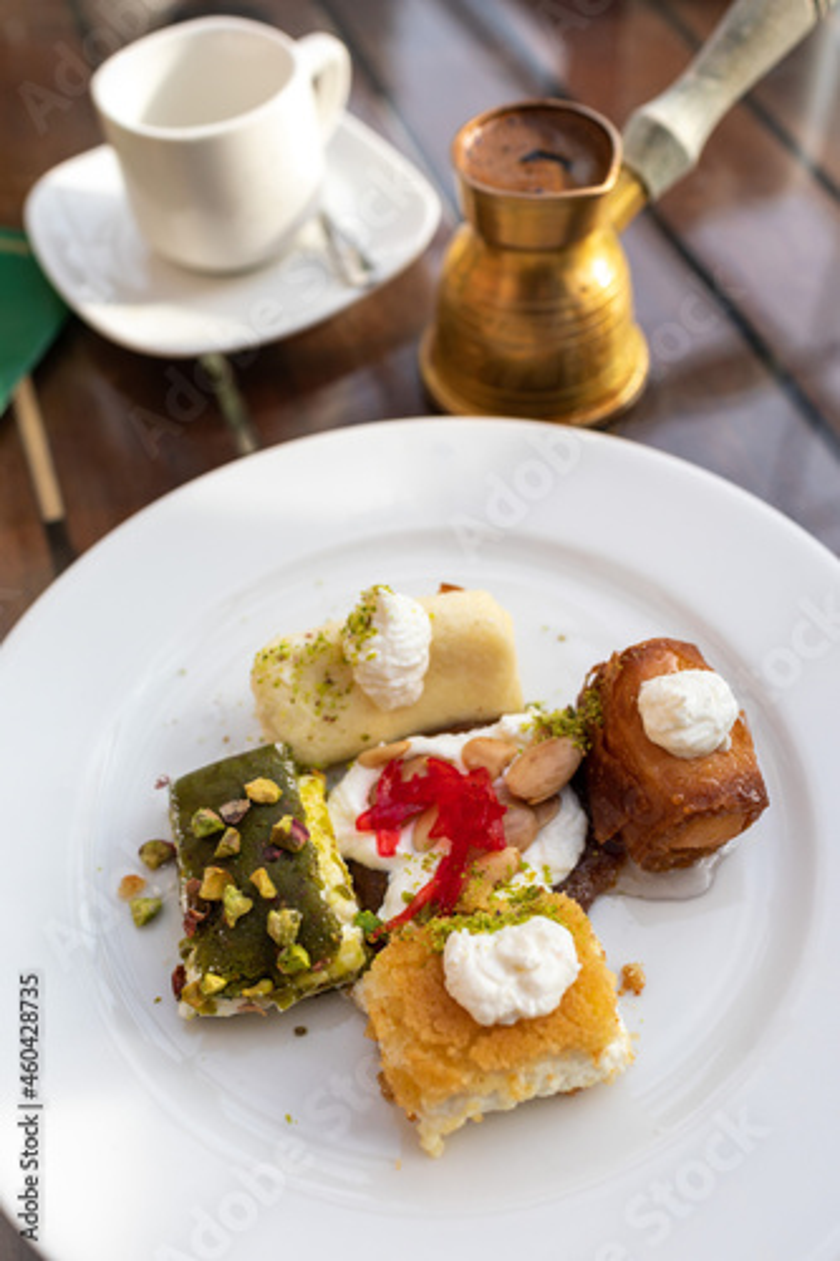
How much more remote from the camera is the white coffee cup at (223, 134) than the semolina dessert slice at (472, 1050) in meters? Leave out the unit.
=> 0.108
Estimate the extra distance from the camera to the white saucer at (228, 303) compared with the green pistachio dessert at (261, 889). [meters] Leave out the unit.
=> 0.131
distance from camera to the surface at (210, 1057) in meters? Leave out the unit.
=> 0.415
